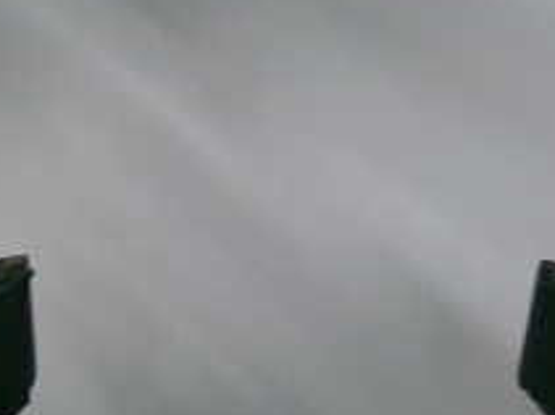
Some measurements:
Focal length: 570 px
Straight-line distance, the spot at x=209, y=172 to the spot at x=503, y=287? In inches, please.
3.7 inches.
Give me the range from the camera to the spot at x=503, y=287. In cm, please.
16.6 centimeters.
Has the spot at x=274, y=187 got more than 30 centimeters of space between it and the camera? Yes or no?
No.
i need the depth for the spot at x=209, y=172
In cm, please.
18.5 centimeters.
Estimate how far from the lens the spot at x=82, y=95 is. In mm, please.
203 millimeters.
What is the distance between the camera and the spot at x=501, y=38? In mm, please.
232 millimeters.
